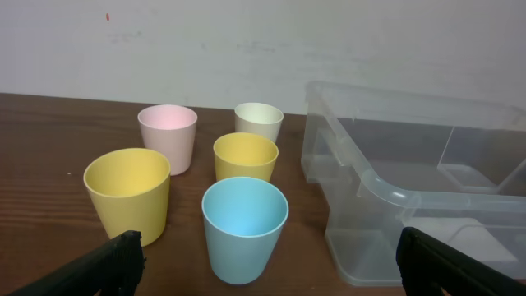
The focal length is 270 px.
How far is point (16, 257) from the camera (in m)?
0.250
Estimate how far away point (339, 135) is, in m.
0.258
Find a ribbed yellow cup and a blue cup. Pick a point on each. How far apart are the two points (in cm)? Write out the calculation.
Ribbed yellow cup: pixel (126, 176), depth ≈ 29.1 cm
Blue cup: pixel (245, 205), depth ≈ 27.7 cm
Offset across the image ≈ 13.4 cm
Depth offset = 29.1 - 27.7 = 1.4 cm
Total distance = sqrt(offset across the image^2 + depth offset^2) = sqrt(13.4^2 + 1.4^2) = 13.5 cm
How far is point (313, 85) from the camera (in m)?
0.395
